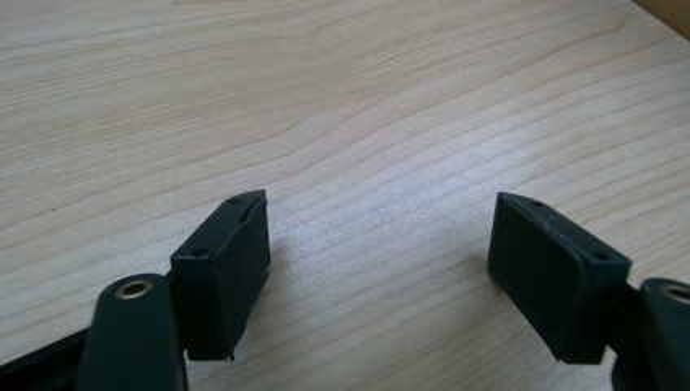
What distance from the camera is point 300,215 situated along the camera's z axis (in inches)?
4.57

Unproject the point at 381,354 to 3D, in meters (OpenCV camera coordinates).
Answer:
(0.010, 0.043, 0.096)

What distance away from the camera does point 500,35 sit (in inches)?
6.32

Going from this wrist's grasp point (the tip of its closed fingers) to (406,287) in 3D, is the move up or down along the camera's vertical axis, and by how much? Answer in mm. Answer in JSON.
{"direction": "down", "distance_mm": 20}

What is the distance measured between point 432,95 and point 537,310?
9.6 cm

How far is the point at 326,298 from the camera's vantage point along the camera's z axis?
10.3cm

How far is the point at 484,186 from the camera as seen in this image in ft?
0.399

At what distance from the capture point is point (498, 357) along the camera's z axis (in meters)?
0.095

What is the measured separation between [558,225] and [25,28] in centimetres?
22.7

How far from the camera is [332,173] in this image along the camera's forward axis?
12.4 centimetres

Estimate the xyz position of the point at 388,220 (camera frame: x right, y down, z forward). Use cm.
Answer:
(1.4, 0.8, 11.5)

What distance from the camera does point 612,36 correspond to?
16.0 centimetres

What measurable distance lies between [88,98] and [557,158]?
7.19 inches

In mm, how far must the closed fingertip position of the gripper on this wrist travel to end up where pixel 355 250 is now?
12

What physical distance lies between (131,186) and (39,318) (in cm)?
4.6

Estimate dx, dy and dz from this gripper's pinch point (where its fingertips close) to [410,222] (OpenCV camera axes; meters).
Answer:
(0.012, 0.001, 0.002)

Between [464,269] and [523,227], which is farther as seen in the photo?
[464,269]

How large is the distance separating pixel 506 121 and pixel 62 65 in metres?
0.186

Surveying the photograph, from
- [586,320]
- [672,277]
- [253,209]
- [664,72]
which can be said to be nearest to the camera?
[586,320]

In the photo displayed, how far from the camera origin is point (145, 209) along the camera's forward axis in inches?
4.62

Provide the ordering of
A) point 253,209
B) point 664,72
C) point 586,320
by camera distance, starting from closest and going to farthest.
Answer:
point 586,320 → point 253,209 → point 664,72

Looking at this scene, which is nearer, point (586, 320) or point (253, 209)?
point (586, 320)

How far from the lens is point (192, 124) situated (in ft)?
0.442

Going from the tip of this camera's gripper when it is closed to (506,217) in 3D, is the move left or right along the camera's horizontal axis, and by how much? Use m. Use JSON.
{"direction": "right", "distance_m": 0.028}

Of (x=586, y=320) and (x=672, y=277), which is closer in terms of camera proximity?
(x=586, y=320)

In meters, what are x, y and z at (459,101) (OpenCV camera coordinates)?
(0.046, -0.037, 0.141)

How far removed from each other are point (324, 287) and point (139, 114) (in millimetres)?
100
